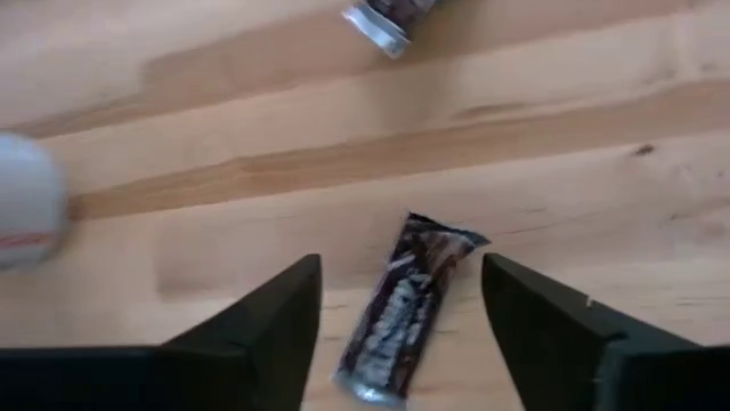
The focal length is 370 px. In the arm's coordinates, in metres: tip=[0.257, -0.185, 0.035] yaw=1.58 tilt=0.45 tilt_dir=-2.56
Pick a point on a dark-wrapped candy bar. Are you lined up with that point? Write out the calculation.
Dark-wrapped candy bar: pixel (406, 311)
Where the gripper would land: (423, 253)
Gap right in the image ≈ -0.006 m
Gap up in the image ≈ -0.022 m
Image right, in the arm's axes = (cos(yaw), sin(yaw)) = (cos(1.58), sin(1.58)) = (-0.009, 1.000)
Image up, in the arm's axes = (-sin(yaw), cos(yaw)) = (-1.000, -0.009)
Move = gap right × image right + gap up × image up = -0.006 × (-0.009, 1.000) + (-0.022) × (-1.000, -0.009) = (0.022, -0.006) m
Goal = tip + move = (0.257, -0.185) + (0.022, -0.006) = (0.279, -0.191) m
Distance to move = √(0.022² + (-0.006)²) = 0.023 m
Lined up (within 0.02 m)? 0.023 ≥ 0.02, so no
